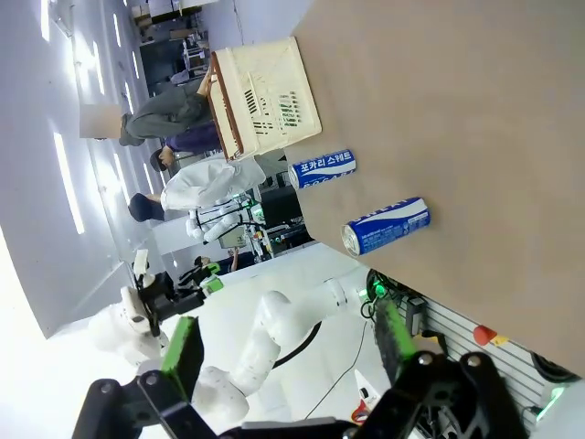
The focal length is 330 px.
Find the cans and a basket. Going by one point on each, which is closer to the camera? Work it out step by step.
Cans: pixel (322, 168), depth ≈ 64.2 cm
Basket: pixel (266, 101), depth ≈ 71.6 cm
Compare the depths: 64.2 < 71.6
Closer to the camera: cans
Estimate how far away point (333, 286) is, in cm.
101.6
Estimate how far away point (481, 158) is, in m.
0.340
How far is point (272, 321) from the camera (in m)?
0.926
